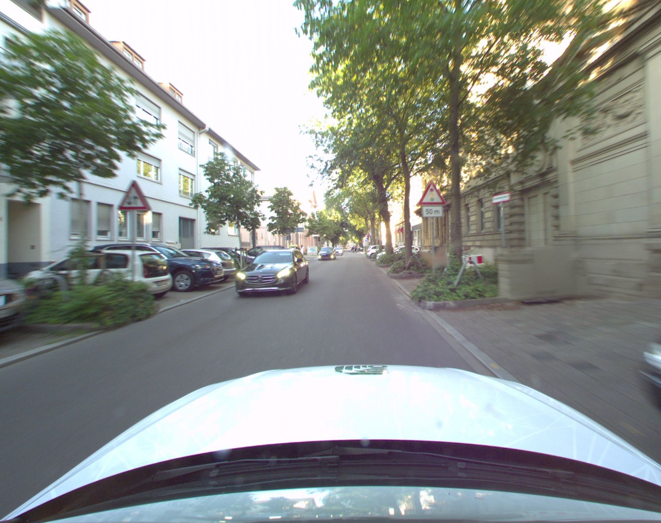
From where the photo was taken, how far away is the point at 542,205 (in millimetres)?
13648

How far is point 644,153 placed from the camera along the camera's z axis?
26.9 ft

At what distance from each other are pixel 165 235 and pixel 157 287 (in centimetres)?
1264

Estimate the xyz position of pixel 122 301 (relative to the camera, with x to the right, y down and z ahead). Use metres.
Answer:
(-4.49, 0.82, 7.59)

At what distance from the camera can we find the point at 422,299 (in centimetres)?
799

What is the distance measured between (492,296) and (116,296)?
27.3ft

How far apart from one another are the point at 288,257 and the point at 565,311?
9.08 metres

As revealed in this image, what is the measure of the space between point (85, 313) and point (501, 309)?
27.7 feet

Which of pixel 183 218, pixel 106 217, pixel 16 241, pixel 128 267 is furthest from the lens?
pixel 183 218

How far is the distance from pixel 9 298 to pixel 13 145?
328 cm

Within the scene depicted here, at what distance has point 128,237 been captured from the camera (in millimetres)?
18028

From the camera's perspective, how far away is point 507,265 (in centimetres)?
751

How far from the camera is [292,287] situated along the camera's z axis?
34.7 ft

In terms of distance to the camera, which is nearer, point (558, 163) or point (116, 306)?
point (116, 306)

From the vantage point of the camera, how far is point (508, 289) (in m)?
7.40

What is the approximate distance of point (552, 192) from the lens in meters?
12.2

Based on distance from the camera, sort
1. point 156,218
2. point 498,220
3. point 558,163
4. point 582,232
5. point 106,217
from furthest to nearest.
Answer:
point 156,218, point 498,220, point 106,217, point 558,163, point 582,232

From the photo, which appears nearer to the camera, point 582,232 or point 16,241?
point 582,232

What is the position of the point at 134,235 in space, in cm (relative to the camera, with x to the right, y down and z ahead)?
(-1031, -145, 1823)

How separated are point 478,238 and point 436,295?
1459 cm

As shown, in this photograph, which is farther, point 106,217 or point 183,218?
point 183,218

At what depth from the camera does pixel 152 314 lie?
8156 mm

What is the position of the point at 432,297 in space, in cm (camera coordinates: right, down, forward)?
(245, 83, 762)
